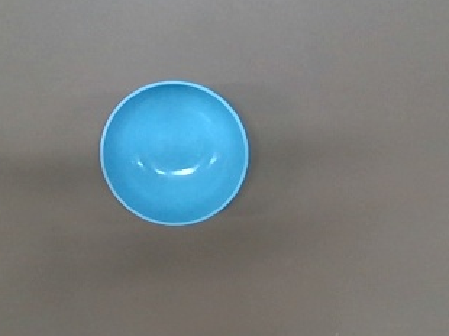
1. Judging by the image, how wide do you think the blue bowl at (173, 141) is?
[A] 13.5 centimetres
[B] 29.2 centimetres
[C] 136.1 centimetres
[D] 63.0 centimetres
[A] 13.5 centimetres
